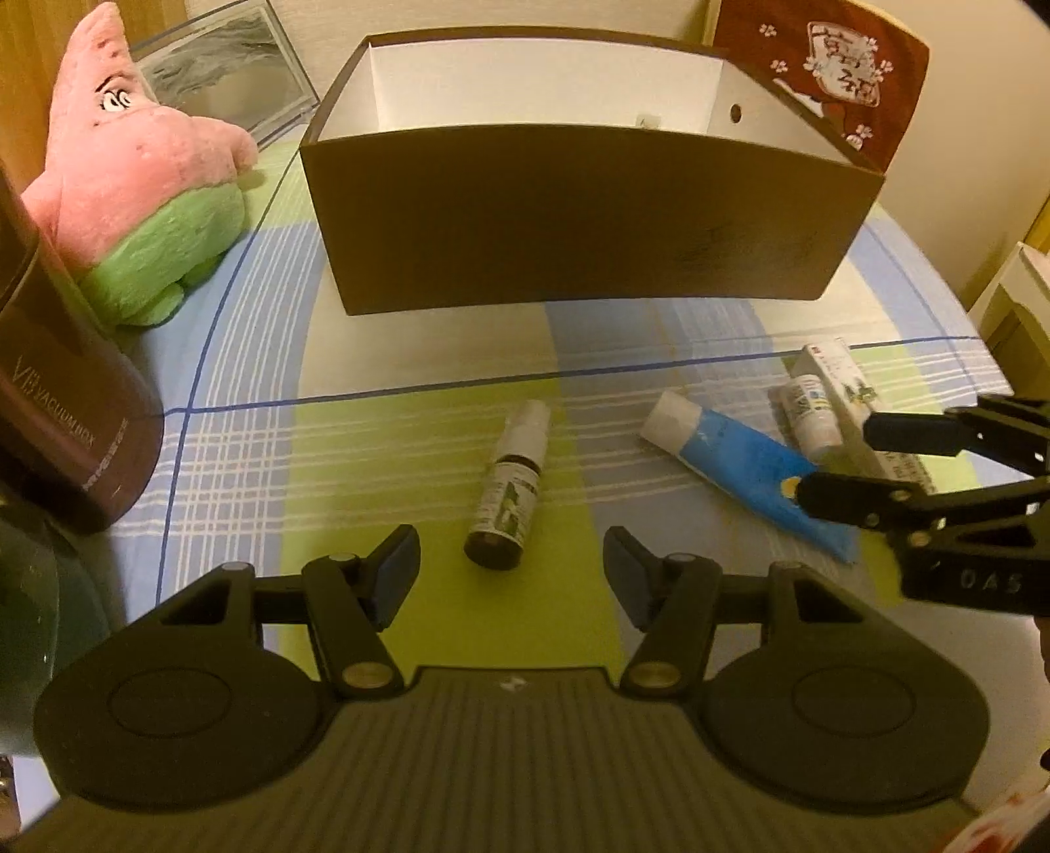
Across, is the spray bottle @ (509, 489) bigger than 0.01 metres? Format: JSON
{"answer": true}

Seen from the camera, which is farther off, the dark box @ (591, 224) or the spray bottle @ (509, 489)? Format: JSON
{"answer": "dark box"}

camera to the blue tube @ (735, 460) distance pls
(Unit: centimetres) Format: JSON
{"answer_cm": 21.4}

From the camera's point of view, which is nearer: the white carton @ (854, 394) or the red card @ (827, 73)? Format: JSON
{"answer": "white carton"}

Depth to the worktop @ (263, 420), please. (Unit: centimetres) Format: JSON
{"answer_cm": 24.5}

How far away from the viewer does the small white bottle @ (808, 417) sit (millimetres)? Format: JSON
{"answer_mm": 231}

